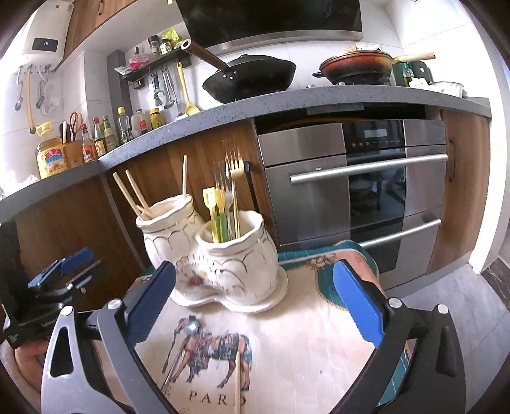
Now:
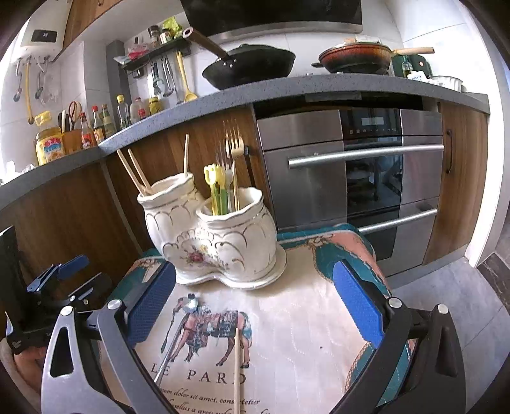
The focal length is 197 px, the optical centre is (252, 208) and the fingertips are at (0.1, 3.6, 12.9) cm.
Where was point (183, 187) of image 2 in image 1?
[181, 212]
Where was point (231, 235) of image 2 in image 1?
[231, 263]
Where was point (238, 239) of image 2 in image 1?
[238, 266]
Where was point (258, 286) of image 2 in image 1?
[258, 311]
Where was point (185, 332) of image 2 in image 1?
[186, 354]
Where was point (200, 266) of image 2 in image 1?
[201, 289]
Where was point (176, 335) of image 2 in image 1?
[178, 356]
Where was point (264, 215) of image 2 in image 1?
[265, 241]
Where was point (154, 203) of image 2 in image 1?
[153, 228]
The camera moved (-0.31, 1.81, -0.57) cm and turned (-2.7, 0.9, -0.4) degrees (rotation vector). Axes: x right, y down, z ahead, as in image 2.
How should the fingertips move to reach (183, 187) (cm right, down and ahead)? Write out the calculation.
Same point in image 1: (181, 212)
Lens distortion: too large to triangulate
Depth ≈ 22.0 cm
Right of the camera ≈ -8.2 cm
Down from the camera ≈ -2.5 cm
From the fingertips = (right, down, depth) - fingertips = (-8.2, -2.5, 22.0) - (0.1, 3.6, 12.9) = (-8.3, -6.1, 9.1) cm
Is that point where the fingertips would close? no
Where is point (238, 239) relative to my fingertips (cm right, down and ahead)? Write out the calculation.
Same point in image 1: (238, 266)
Lens distortion: too large to triangulate
Depth ≈ 20.3 cm
Right of the camera = (x - centre x) × depth / focal length = (238 - 252) × 20.3 / 197 = -1.4 cm
Down from the camera = (y - centre y) × depth / focal length = (239 - 208) × 20.3 / 197 = 3.2 cm
From the fingertips = (right, down, depth) - fingertips = (-1.4, 3.2, 20.3) - (0.1, 3.6, 12.9) = (-1.5, -0.4, 7.4) cm
Is that point where the fingertips would close? no
